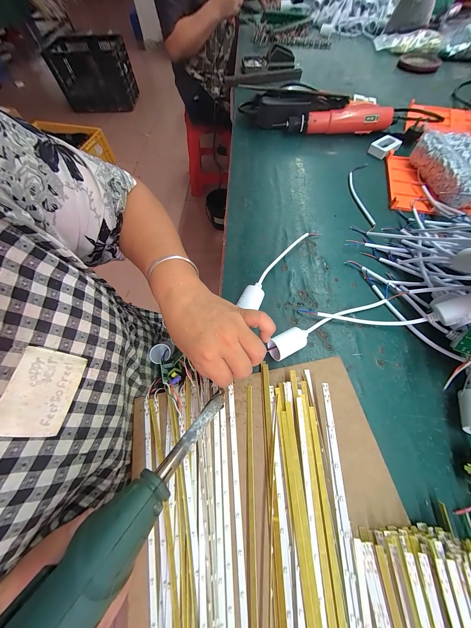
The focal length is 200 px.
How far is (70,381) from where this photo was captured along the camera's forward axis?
0.157m

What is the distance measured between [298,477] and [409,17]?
1288 mm

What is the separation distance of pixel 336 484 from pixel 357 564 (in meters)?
0.055

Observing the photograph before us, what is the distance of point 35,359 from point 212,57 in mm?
1552

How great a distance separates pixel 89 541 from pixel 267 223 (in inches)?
15.70

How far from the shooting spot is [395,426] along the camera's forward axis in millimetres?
225

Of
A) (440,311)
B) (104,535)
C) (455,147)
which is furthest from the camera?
(455,147)

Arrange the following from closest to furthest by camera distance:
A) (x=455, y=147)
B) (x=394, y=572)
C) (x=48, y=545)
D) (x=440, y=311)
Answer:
(x=48, y=545) → (x=394, y=572) → (x=440, y=311) → (x=455, y=147)

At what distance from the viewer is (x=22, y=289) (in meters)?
0.146

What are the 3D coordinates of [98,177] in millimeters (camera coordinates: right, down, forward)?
(-147, -146, 212)

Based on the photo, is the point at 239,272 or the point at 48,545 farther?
the point at 239,272

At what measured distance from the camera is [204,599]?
0.164m

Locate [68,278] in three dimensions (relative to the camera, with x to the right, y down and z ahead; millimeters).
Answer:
(-147, -31, 174)

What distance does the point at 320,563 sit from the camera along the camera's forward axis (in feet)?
0.563

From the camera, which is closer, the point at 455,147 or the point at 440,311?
the point at 440,311

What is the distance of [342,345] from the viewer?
0.264 meters

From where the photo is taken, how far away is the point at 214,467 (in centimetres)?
20.8

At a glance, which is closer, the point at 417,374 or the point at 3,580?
the point at 3,580

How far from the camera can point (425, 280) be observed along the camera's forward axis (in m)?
0.285

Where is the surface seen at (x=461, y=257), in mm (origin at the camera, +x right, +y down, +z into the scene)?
(263, -66, 232)

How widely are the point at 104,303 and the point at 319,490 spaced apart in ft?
0.914

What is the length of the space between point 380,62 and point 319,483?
1.196 metres

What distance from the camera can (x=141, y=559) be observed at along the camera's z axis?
0.183 meters
